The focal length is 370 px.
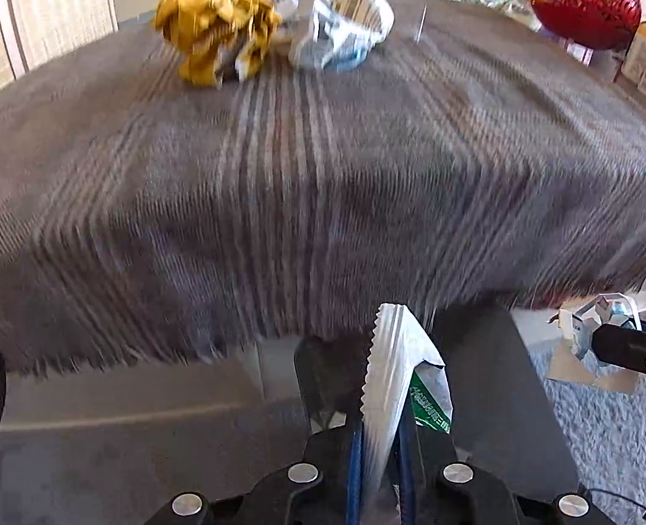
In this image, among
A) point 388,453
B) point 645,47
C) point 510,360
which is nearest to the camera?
point 388,453

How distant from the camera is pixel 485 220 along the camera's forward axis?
21.6 cm

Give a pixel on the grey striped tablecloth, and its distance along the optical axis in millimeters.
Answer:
[319, 158], 185 millimeters

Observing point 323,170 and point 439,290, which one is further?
point 439,290

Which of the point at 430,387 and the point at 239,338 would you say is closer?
the point at 430,387

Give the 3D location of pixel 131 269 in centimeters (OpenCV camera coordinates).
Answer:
(-10.9, 0.1, 19.3)

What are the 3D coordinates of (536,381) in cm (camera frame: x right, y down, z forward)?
(17.5, 9.6, 26.1)

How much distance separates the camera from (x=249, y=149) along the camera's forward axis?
192 millimetres

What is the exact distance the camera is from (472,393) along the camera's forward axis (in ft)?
0.863

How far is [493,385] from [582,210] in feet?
0.509

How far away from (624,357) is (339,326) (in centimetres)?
20.0

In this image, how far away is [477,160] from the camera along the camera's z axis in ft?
0.614

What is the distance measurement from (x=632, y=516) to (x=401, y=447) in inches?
23.96

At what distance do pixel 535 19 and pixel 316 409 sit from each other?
2.312ft

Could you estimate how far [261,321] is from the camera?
0.844ft

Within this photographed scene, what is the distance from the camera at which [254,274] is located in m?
0.218

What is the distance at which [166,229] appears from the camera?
17.9 cm

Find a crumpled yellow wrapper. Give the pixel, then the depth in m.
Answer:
[214, 31], 0.214 m

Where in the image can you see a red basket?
(592,3)

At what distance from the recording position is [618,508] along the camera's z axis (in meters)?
0.336
